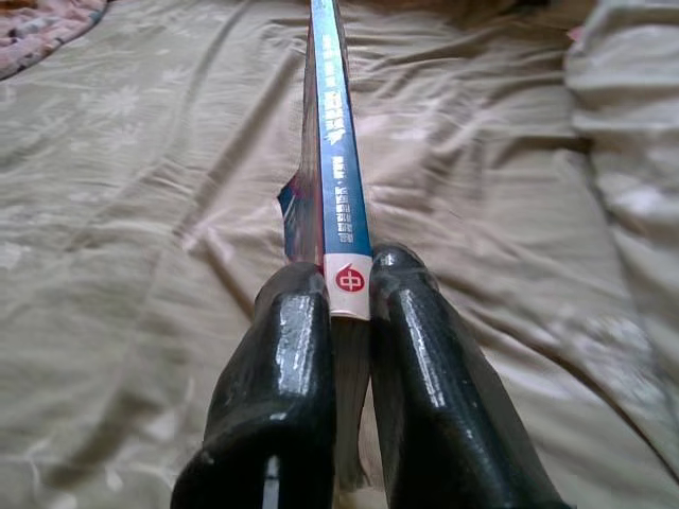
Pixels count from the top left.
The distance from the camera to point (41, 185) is 51.4 centimeters.
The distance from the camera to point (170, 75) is 68.0 centimeters.
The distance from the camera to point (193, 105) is 60.2 centimeters.
